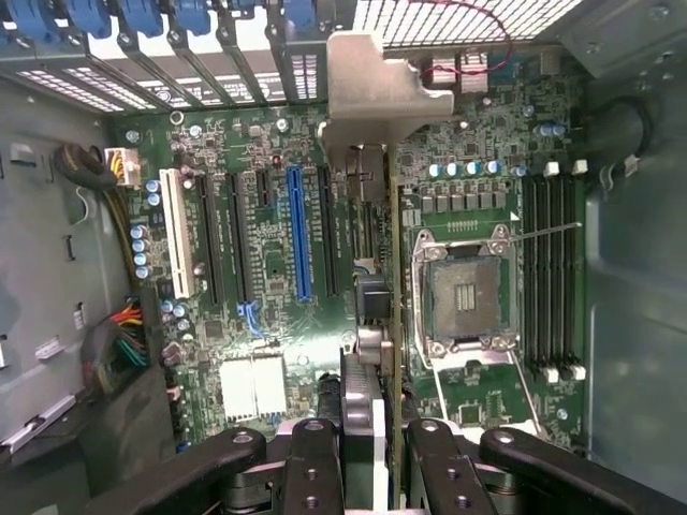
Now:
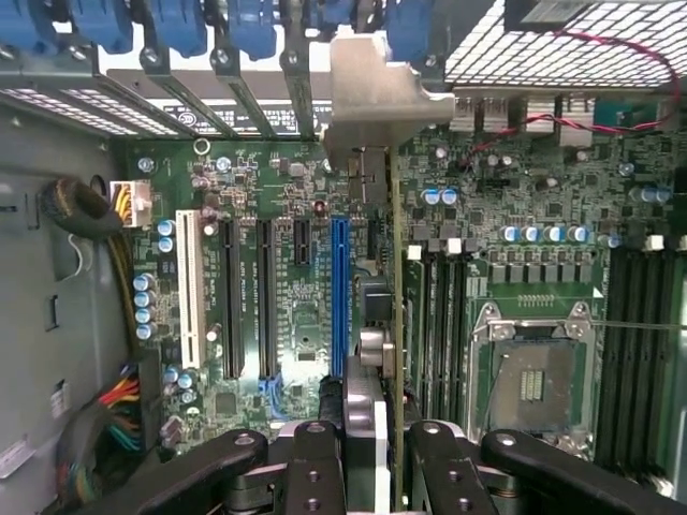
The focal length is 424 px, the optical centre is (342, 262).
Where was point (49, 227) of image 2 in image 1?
[61, 182]
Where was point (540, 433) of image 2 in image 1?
[477, 337]
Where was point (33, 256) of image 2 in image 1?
[51, 203]
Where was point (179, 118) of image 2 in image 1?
[156, 95]
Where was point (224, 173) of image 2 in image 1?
[197, 138]
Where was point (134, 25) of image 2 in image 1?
[111, 17]
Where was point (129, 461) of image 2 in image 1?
[139, 372]
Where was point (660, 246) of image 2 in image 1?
[556, 170]
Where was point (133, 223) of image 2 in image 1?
[126, 182]
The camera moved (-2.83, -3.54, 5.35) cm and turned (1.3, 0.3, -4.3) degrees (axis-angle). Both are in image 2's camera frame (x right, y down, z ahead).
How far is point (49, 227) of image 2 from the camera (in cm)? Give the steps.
Match in image 1: (61, 182)
Lens distortion: small
With the camera's turn undone = (61, 182) rotated by (-1.3, -0.3, 4.3) degrees = (66, 171)
Disparity in y = 171 - 227 = -56 px
Pixels from centre = 171 - 262 = -91 px
Depth = (focal length * move down - pixels from centre * move ahead) / disparity = (424 * (-3.54) - (-91) * 5.35) / (-56) = (-1500.96 - (-486.85)) / (-56) = -1014.11 / (-56) = 18.1 cm
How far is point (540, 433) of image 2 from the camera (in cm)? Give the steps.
Match in image 1: (477, 337)
Lens distortion: small
With the camera's turn undone = (477, 337) rotated by (-1.3, -0.3, 4.3) degrees = (469, 357)
Disparity in y = 357 - 433 = -76 px
Pixels from centre = 357 - 262 = 95 px
Depth = (focal length * move down - pixels from centre * move ahead) / disparity = (424 * (-3.54) - 95 * 5.35) / (-76) = (-1500.96 - 508.25) / (-76) = -2009.21 / (-76) = 26.4 cm
